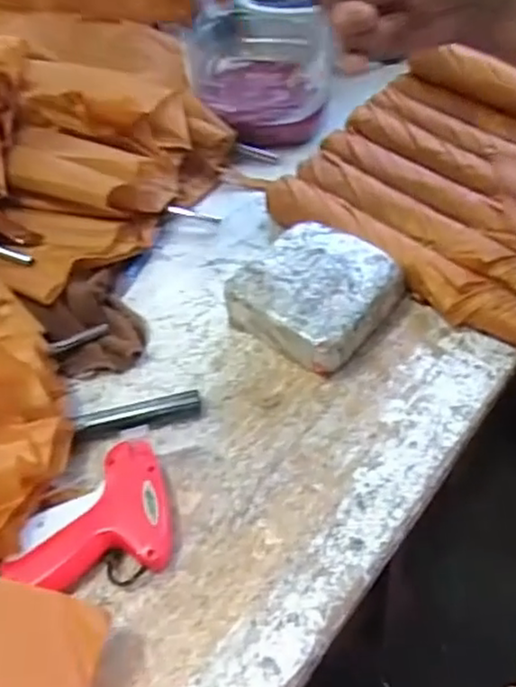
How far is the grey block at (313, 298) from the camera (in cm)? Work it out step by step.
Edge pixels: (368, 242), (272, 347)
Actual size ≈ 12.6 cm
Apparent size = sqrt((368 - 272)^2 + (347 - 242)^2) = 142 px
Focal length ≈ 670 px
Distance = focal length * actual size / apparent size = 670 * 12.6 / 142 = 59.5 cm
